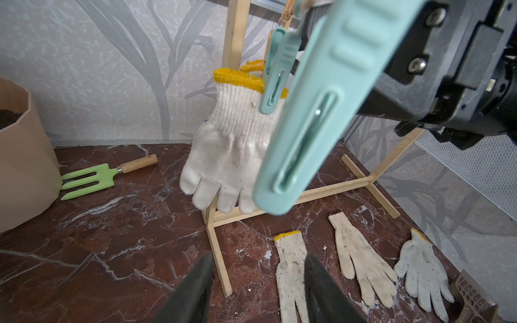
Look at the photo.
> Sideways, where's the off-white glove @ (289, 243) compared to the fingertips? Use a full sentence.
To line the gripper up with the off-white glove @ (289, 243), it needs to move 7.7cm to the right.
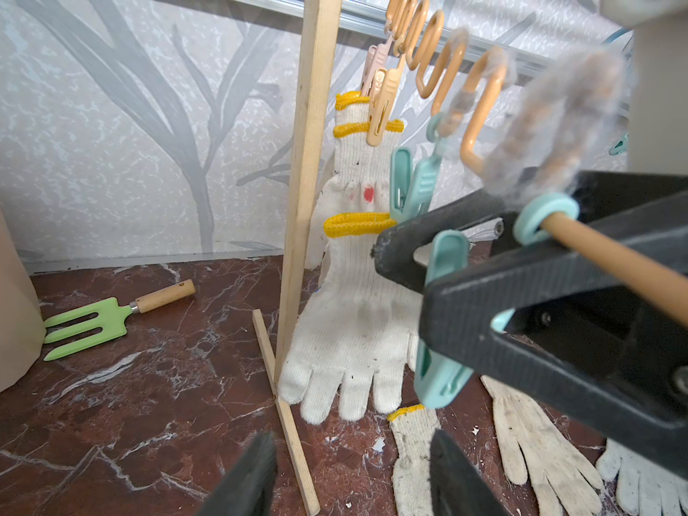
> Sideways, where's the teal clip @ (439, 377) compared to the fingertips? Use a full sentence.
To line the gripper up with the teal clip @ (439, 377), it needs to move 2.5cm to the right.
